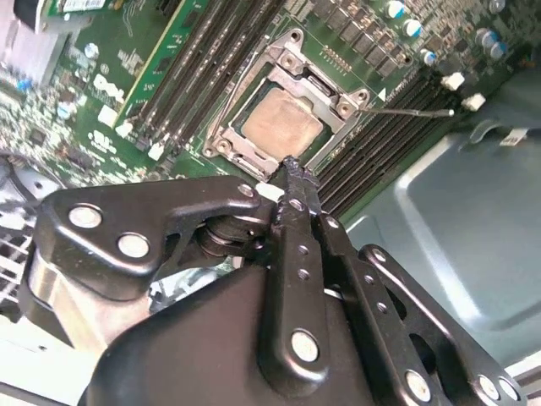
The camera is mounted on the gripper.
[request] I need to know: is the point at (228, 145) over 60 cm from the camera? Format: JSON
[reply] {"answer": false}
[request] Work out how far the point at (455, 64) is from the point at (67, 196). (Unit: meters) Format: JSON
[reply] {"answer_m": 0.20}
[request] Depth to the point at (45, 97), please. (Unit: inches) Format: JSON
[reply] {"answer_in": 9}
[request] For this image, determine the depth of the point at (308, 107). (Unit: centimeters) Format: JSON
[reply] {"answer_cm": 21}
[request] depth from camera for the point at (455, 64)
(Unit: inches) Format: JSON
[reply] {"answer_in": 7}
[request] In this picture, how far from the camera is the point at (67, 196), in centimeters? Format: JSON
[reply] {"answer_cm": 7}
